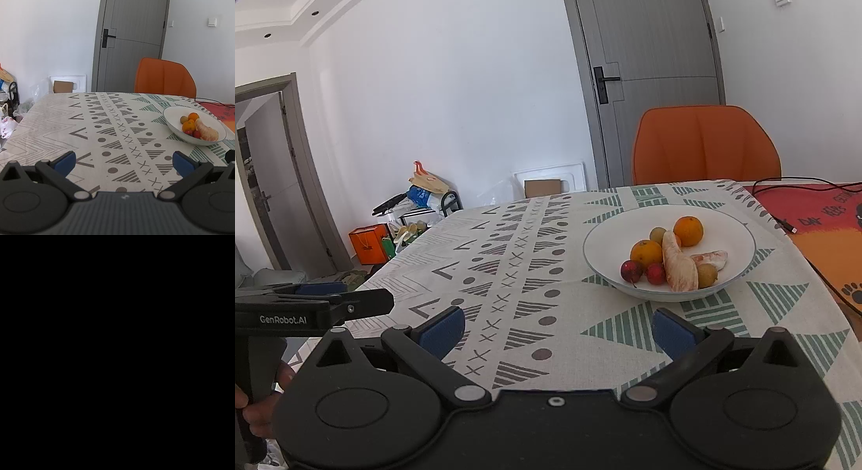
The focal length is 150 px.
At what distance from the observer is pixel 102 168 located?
25.9 centimetres

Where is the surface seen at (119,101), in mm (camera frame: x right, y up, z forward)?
(8, 60, 543)

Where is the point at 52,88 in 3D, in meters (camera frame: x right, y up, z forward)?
(-0.789, 0.355, 1.637)

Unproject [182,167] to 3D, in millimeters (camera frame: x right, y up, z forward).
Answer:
(54, -42, 109)

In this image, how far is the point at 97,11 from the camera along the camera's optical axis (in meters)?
1.371

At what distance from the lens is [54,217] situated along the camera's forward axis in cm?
4.3

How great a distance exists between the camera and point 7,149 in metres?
0.248

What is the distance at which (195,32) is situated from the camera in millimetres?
1118

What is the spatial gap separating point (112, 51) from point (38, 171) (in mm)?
1778

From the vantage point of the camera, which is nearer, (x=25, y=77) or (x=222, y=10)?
(x=222, y=10)

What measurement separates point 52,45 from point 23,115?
876mm

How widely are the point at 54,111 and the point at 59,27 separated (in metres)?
1.467

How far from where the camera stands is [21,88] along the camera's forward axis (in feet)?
5.148

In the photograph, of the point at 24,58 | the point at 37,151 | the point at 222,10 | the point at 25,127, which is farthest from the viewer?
the point at 24,58

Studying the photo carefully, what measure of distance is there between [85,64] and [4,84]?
103.6 centimetres

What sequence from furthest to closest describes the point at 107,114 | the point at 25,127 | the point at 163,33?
the point at 163,33 > the point at 107,114 > the point at 25,127

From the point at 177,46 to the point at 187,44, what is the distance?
191mm

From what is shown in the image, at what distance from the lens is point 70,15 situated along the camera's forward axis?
1.327 meters

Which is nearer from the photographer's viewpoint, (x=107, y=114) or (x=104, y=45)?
(x=107, y=114)

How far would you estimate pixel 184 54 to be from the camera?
1345 millimetres

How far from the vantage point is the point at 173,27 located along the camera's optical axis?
4.808 feet

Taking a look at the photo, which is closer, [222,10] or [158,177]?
[158,177]

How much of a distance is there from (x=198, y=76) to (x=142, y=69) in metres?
0.704
